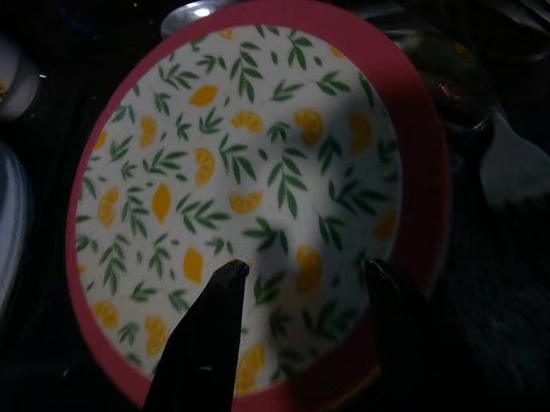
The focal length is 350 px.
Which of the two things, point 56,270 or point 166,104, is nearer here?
point 166,104

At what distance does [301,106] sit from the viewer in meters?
0.163

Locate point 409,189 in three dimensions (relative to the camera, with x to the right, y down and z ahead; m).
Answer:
(0.047, -0.006, 0.129)

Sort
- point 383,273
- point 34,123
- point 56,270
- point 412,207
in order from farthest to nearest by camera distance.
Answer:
point 34,123 → point 56,270 → point 412,207 → point 383,273

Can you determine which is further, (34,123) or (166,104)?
(34,123)

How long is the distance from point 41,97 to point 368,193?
1.168 feet

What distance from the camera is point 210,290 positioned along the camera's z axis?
0.086 meters

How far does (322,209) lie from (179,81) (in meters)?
0.116

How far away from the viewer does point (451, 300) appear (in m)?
0.135

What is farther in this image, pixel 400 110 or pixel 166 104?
pixel 166 104

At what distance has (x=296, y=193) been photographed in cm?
15.5

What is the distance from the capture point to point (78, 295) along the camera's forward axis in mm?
187

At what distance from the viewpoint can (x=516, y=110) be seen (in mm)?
141

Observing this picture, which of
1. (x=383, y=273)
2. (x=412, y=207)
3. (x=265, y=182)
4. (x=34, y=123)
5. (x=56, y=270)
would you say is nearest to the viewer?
(x=383, y=273)

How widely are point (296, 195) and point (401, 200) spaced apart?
46 mm

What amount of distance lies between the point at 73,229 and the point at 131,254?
1.82 inches

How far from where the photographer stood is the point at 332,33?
0.514ft

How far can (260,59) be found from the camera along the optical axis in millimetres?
178

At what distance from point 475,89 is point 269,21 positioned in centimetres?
10.3

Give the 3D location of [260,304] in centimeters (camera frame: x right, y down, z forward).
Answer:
(-0.9, 4.3, 15.1)

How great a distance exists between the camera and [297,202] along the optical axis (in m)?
0.154

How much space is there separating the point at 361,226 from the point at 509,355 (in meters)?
0.070

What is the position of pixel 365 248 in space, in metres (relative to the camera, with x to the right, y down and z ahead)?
(0.032, 0.017, 0.134)
